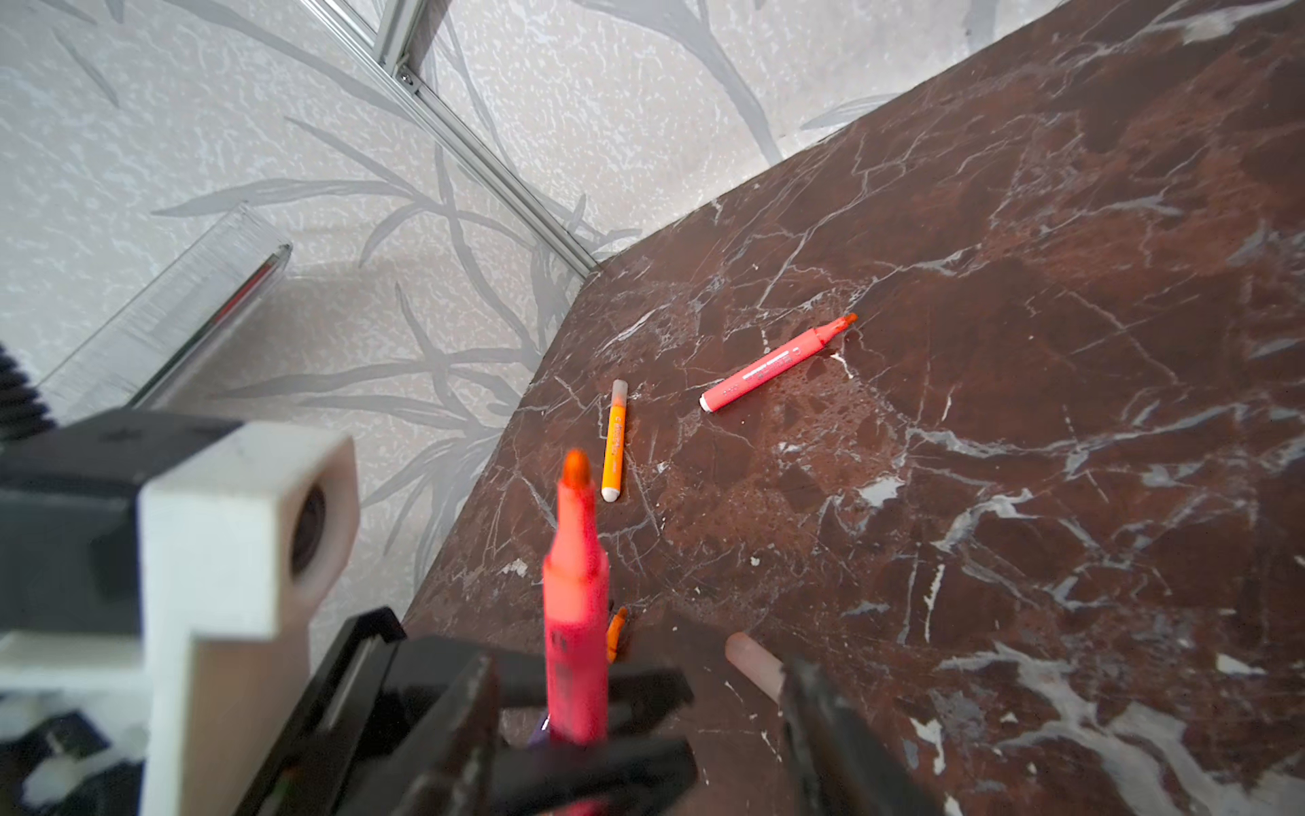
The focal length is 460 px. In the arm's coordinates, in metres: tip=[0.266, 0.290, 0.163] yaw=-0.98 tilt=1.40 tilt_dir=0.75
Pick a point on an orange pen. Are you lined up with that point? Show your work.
Orange pen: pixel (614, 457)
Where the gripper would land, going straight down: (922, 807)
Gap right in the image ≈ -0.148 m
Gap up in the image ≈ 0.252 m
Image right, in the arm's axes = (cos(yaw), sin(yaw)) = (cos(-0.98), sin(-0.98)) = (0.557, -0.830)
Image up, in the arm's axes = (-sin(yaw), cos(yaw)) = (0.830, 0.557)
Move = gap right × image right + gap up × image up = -0.148 × (0.557, -0.830) + 0.252 × (0.830, 0.557) = (0.127, 0.263) m
Goal = tip + move = (0.266, 0.290) + (0.127, 0.263) = (0.393, 0.553) m
Length of the move = √(0.127² + 0.263²) = 0.292 m
Lined up (within 0.02 m)? 0.292 ≥ 0.02, so no
